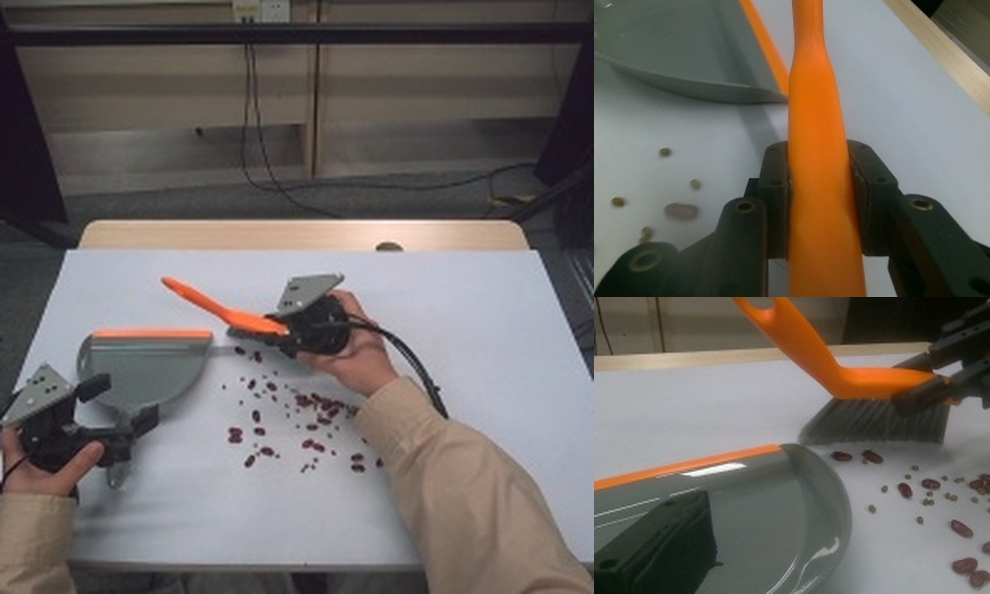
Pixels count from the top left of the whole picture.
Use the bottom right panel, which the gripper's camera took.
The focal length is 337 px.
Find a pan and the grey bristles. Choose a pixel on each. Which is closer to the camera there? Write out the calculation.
Pan: pixel (735, 529), depth ≈ 20.1 cm
Grey bristles: pixel (874, 419), depth ≈ 29.2 cm
Depths: 20.1 < 29.2
Closer: pan
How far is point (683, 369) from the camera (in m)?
0.365
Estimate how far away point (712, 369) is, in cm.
37.7
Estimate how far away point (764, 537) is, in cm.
20.1
